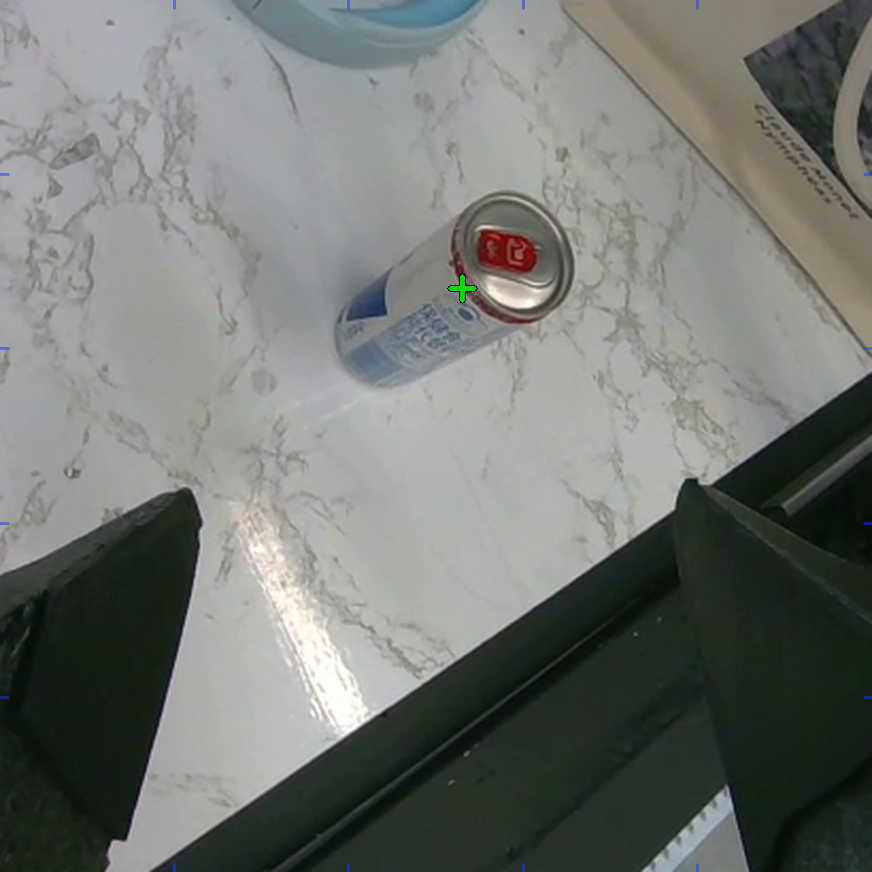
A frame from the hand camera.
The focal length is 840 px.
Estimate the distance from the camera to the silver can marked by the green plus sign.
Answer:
312 mm.
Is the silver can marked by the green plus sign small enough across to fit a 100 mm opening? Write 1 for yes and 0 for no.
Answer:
1
